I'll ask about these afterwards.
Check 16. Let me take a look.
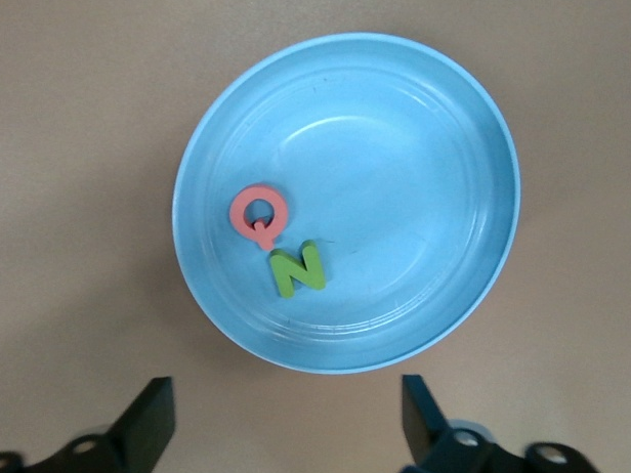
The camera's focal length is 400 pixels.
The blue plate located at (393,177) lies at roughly 23.4 centimetres from the camera.
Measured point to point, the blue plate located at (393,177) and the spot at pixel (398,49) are 7.0 centimetres apart.
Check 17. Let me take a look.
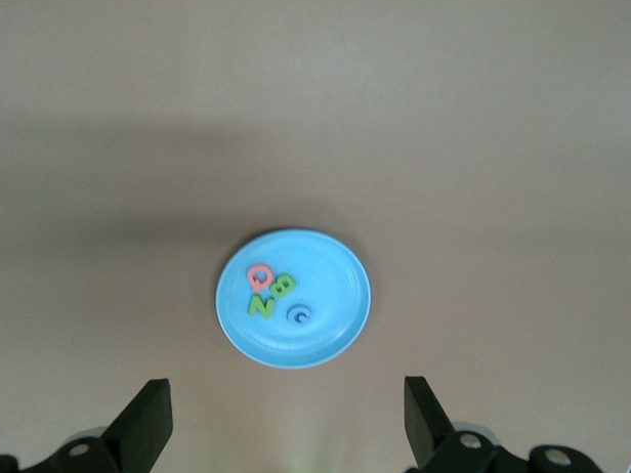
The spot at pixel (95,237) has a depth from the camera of 48.4 centimetres.
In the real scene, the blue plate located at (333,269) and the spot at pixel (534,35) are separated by 36.2 centimetres, point to point.
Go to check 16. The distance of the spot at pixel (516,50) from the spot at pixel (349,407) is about 26.2 centimetres.
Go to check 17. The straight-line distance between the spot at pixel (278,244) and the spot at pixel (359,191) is 12.0 centimetres.
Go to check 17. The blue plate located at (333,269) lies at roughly 51.6 centimetres from the camera.
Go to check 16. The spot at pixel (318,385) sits 28.5 centimetres from the camera.
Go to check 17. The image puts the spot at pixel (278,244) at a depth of 49.7 centimetres.
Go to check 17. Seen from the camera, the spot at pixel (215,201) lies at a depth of 48.3 centimetres.
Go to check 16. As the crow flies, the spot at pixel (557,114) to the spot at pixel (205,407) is 30.2 centimetres.
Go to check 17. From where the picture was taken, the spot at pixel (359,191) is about 49.5 centimetres away.
